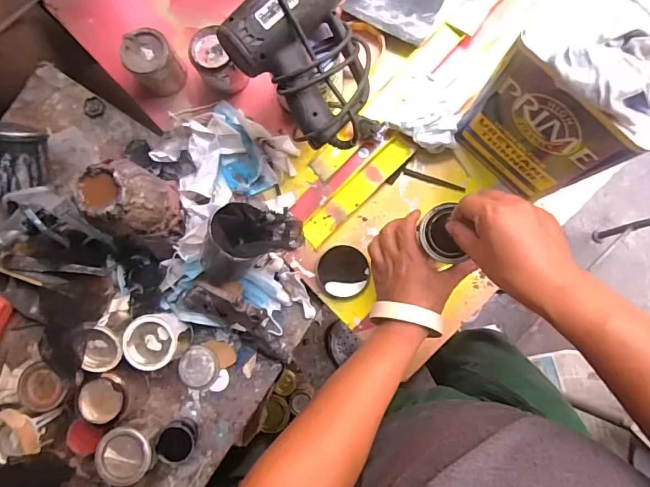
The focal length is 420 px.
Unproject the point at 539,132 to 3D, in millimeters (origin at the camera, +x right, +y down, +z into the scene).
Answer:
(239, -123, 469)

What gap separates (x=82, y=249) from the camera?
0.63 meters

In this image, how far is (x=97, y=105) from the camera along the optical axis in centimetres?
67.4

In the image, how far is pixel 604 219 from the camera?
1.40 meters

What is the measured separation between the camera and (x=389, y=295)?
50.9 centimetres

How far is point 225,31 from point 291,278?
34.7 cm

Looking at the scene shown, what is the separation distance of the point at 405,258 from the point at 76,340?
0.44m

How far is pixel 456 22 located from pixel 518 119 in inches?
10.24

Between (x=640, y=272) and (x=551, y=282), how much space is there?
1.29 m

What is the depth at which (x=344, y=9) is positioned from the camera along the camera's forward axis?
0.66 metres

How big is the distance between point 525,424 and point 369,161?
0.41m

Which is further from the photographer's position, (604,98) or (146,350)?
(146,350)

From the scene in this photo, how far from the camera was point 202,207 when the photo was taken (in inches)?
24.75

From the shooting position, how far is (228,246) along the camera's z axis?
0.50 m

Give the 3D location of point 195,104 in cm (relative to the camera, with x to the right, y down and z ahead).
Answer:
(-20.3, -21.7, 66.1)

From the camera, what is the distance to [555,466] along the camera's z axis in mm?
308

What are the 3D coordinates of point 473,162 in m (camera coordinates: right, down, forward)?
(0.221, -0.121, 0.630)

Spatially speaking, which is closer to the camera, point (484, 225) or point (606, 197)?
point (484, 225)

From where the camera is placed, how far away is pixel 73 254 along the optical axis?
61.8 cm

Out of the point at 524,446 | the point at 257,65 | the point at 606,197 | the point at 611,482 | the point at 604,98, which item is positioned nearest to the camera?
the point at 611,482

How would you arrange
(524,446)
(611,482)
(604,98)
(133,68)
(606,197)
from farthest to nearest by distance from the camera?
1. (606,197)
2. (133,68)
3. (604,98)
4. (524,446)
5. (611,482)

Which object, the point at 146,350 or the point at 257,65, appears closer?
the point at 257,65

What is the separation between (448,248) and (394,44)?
350 millimetres
